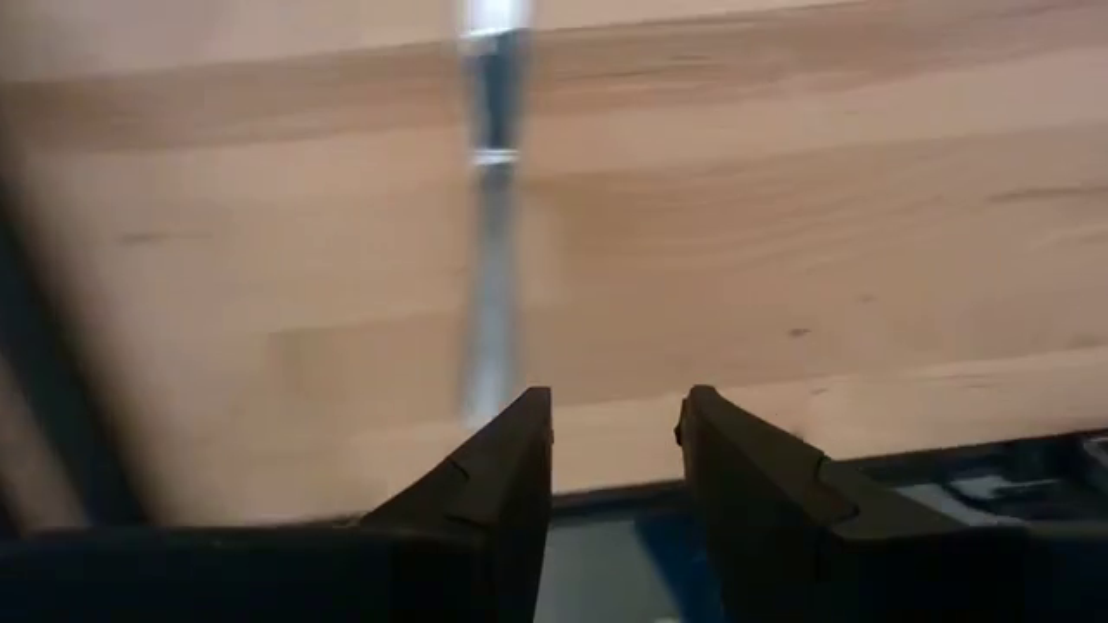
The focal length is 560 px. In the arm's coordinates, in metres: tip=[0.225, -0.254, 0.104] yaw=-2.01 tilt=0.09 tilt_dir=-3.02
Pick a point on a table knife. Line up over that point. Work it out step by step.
Table knife: pixel (494, 260)
Spot straight below the gripper: (573, 248)
Error right in the image ~ -0.029 m
Error up in the image ~ -0.004 m
Image right, in the arm's axes = (cos(yaw), sin(yaw)) = (cos(-2.01), sin(-2.01)) = (-0.425, -0.905)
Image up, in the arm's axes = (-sin(yaw), cos(yaw)) = (0.905, -0.425)
Move = error right * image right + error up * image up = -0.029 * (-0.425, -0.905) + (-0.004) * (0.905, -0.425) = (0.009, 0.028) m
New position = tip + move = (0.225, -0.254) + (0.009, 0.028) = (0.234, -0.226) m
Length of the move = sqrt(0.009**2 + 0.028**2) = 0.029 m
Lined up before the move (within 0.02 m)? 0.029 >= 0.02, so no
